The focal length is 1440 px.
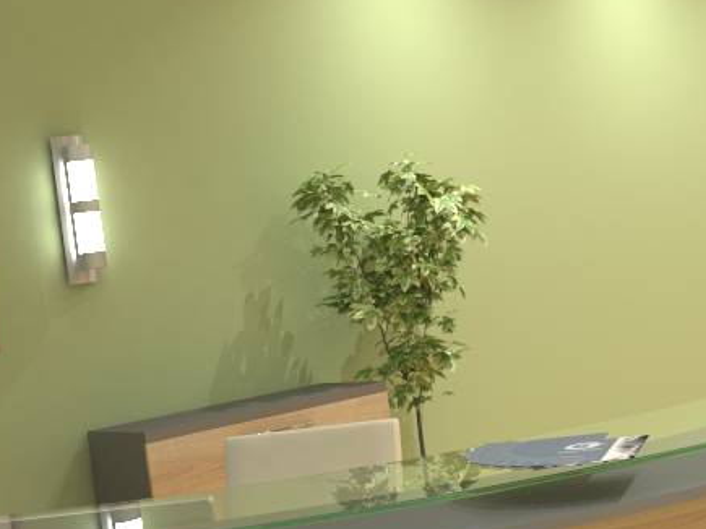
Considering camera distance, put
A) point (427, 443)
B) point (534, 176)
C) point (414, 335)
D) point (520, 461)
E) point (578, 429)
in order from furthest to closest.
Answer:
1. point (534, 176)
2. point (427, 443)
3. point (414, 335)
4. point (578, 429)
5. point (520, 461)

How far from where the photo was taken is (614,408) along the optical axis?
7357 millimetres

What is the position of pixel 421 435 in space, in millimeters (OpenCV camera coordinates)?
(290, 723, 6142)

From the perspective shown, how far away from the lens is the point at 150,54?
592 cm

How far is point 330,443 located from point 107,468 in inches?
73.5

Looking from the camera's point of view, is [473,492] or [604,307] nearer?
[473,492]

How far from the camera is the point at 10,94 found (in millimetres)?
5538

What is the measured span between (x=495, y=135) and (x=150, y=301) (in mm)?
2092

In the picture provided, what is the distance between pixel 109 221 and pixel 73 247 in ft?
0.68

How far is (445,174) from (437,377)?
0.96 metres

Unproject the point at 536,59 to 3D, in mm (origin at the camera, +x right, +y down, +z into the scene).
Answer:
(931, -1042, 7246)

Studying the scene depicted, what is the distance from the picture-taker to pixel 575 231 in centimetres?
731

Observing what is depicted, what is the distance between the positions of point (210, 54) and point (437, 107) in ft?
4.12

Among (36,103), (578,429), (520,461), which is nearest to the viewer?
(520,461)

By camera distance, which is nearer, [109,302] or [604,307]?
[109,302]

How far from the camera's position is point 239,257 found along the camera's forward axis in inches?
240

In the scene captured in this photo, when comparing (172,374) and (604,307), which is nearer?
(172,374)

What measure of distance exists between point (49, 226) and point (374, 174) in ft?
5.32

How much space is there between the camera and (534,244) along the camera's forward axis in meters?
7.13

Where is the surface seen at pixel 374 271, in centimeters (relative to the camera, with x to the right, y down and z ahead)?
(9, 3, 614)

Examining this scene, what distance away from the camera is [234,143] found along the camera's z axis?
20.1ft

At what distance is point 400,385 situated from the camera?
6113mm

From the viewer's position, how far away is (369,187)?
654 centimetres
